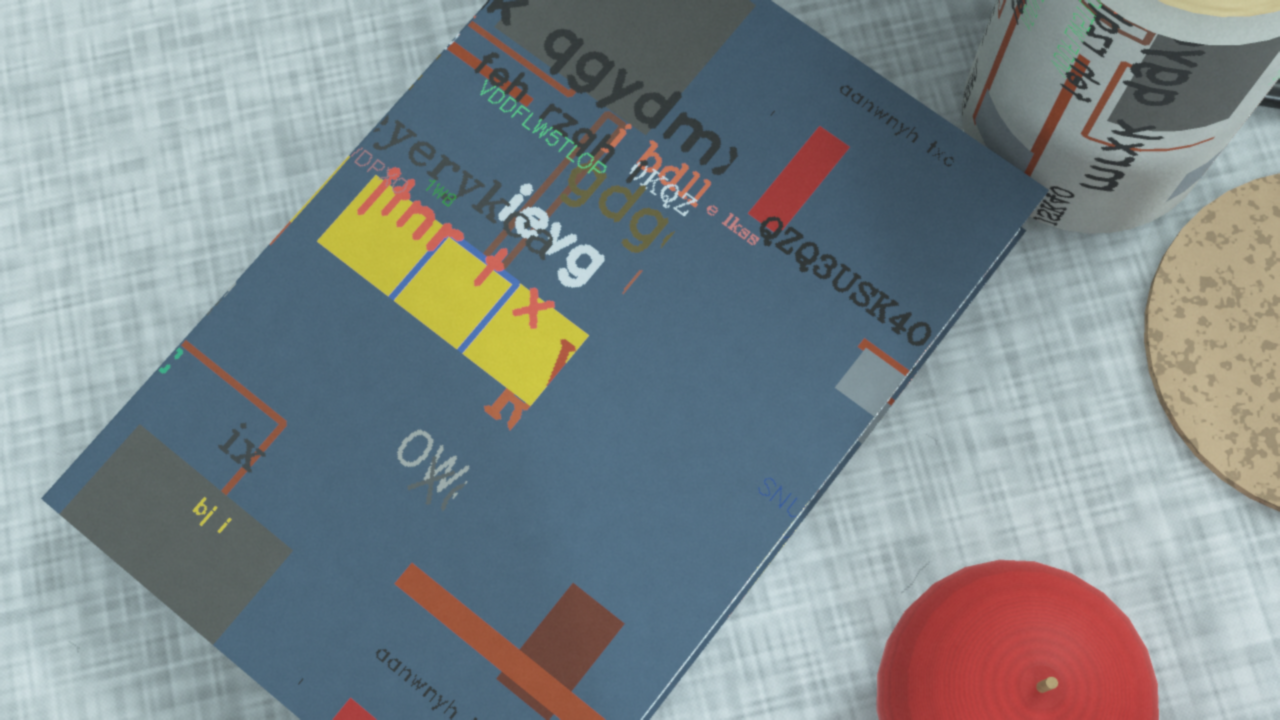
9 inches: is the spot at [880, 651] farther than that from the camera? (Y/N)
Answer: Y
Need depth of the spot at [594, 161] from the camera. Give it in inches.
Answer: 16.8 inches
The spot at [615, 54] is how far from the camera (inches)?
Answer: 17.2 inches
Please report the distance between the lens and the spot at [1010, 71]. Give it in inches.
Answer: 15.7 inches
How far into the scene is the spot at [906, 626], counting from the camera (inches)?
Answer: 15.0 inches
how far the spot at [594, 161] from the spot at [615, 54]
Give it in inches.
Answer: 1.2 inches
Depth to the spot at [696, 525], please. Give it in inches.
Answer: 15.7 inches
